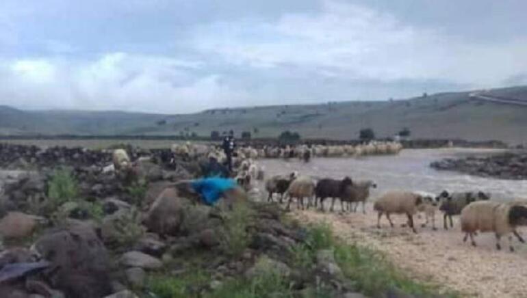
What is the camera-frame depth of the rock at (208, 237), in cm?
1156.2
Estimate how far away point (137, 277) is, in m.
9.734
